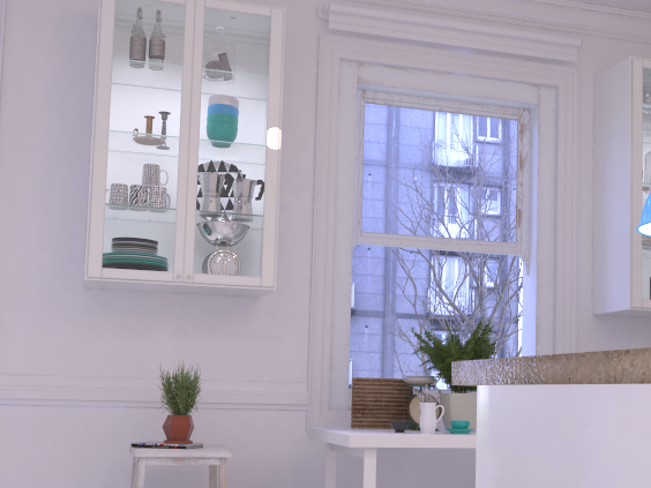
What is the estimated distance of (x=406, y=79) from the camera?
5.38 meters

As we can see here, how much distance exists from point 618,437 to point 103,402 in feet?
12.3

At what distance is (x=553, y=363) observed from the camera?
1.50 metres

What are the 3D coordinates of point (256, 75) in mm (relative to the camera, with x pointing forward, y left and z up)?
(4738, 307, 762)

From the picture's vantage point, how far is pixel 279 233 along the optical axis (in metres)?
5.07

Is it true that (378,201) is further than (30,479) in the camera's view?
Yes

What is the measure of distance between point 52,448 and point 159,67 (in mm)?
1774

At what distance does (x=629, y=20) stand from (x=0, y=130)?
3.36 m

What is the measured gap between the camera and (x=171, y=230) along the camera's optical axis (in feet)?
14.9

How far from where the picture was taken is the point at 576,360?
1.43 metres

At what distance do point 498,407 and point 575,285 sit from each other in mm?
3849

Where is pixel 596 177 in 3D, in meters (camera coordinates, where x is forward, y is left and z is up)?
(5.49, -1.47, 0.36)

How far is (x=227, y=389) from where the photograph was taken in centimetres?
490

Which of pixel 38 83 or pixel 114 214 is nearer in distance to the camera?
pixel 114 214

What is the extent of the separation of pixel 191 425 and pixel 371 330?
434cm

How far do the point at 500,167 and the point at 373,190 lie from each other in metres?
0.74

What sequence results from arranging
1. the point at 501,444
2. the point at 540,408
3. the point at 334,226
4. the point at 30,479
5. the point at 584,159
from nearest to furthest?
the point at 540,408, the point at 501,444, the point at 30,479, the point at 334,226, the point at 584,159

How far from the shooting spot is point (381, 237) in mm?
5336

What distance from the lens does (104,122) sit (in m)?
4.55

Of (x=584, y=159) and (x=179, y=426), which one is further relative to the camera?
(x=584, y=159)

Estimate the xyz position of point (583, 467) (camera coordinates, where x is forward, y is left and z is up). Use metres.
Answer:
(1.39, -0.36, -0.31)

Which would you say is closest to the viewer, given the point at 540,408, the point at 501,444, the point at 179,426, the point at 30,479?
the point at 540,408

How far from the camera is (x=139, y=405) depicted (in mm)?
4792
